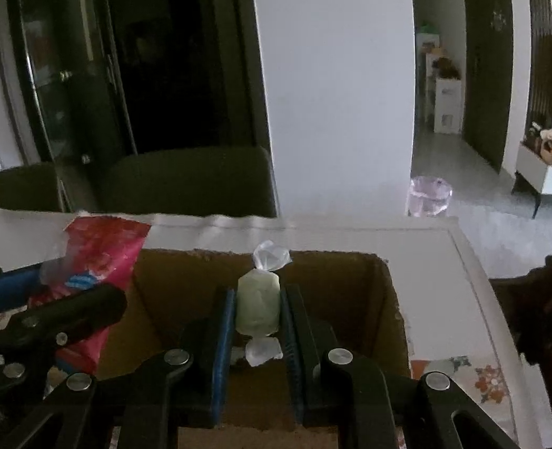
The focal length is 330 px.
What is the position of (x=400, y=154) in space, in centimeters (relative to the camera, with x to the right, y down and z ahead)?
(52.3, -28.5, 127.2)

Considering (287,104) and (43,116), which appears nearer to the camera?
(287,104)

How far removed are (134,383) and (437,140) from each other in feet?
11.262

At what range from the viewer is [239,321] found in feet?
0.375

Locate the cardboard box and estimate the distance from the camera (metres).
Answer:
(378, 297), 0.245 metres

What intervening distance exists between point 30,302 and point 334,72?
122.0 centimetres

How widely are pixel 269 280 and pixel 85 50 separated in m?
1.740

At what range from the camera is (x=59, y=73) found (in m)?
1.348

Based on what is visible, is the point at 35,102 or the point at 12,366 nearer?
the point at 12,366

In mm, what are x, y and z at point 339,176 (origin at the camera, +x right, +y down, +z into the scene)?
(275, -203, 1363)

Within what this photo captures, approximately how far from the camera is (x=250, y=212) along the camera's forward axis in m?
0.624

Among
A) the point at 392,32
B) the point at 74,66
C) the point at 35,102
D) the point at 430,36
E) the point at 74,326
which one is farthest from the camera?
the point at 430,36

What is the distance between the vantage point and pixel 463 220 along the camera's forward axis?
1778mm

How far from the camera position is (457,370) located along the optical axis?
0.294 m

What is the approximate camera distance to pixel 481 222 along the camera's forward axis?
173.6 cm

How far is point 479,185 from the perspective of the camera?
211.7 cm

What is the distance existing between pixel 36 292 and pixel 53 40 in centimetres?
185.8

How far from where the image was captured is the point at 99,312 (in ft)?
0.374

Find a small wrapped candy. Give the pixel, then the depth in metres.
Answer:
[258,304], 0.117 metres
